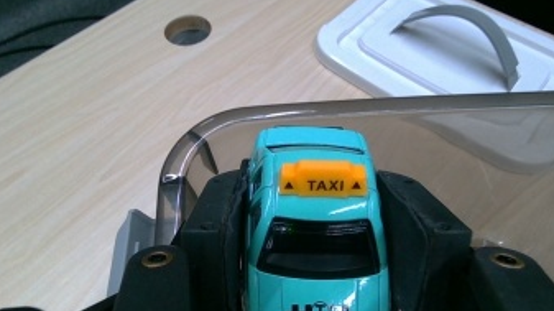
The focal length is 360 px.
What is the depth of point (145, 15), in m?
0.389
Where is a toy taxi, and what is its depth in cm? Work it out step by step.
Pixel: (314, 264)
Edge pixels: (247, 245), (385, 245)
Size in the image = 385 - 247 = 138 px
Physical size: about 3.3 cm
Distance from the camera = focal length * physical size / size in the image = 360 * 3.3 / 138 = 8.6 cm
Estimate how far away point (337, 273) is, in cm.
8.3
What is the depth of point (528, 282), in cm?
6.3
